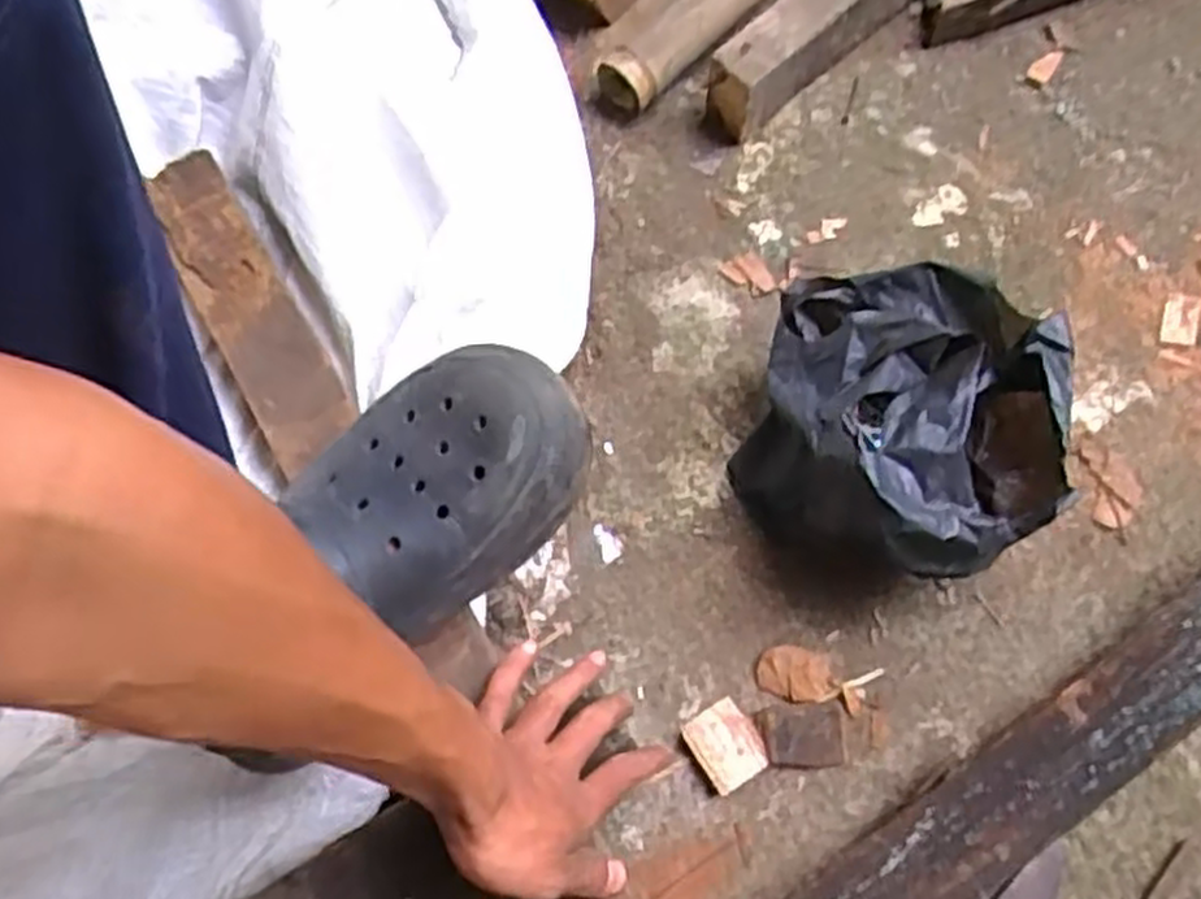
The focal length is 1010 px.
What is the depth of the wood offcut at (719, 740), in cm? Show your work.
Edges: (704, 709), (749, 780)
Physical size ≈ 5.0 cm
Size in pixels = √((749 - 704)² + (780 - 709)²) = 84 px
Depth = focal length × physical size / size in pixels = 1010 × 5.0 / 84 = 60.1 cm
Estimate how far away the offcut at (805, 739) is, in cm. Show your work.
Edges: (759, 733), (843, 733)
Physical size ≈ 4.9 cm
Size in pixels = 843 - 759 = 84 px
Depth = focal length × physical size / size in pixels = 1010 × 4.9 / 84 = 58.9 cm
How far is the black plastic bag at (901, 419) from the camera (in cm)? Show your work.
Edges: (727, 464), (1065, 464)
Physical size ≈ 20.2 cm
Size in pixels = 1065 - 727 = 338 px
Depth = focal length × physical size / size in pixels = 1010 × 20.2 / 338 = 60.4 cm
